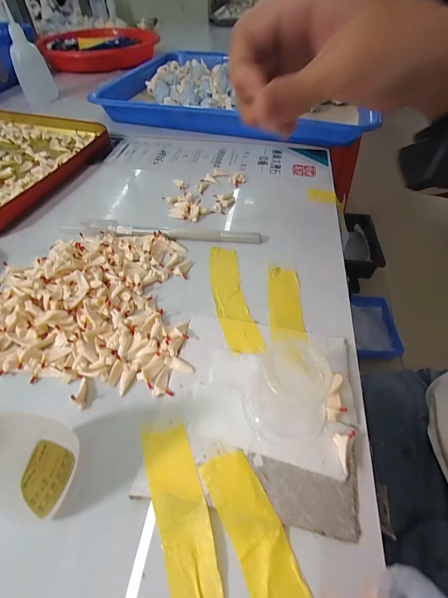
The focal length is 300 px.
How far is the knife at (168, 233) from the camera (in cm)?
23.1
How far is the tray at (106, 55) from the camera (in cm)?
56.8
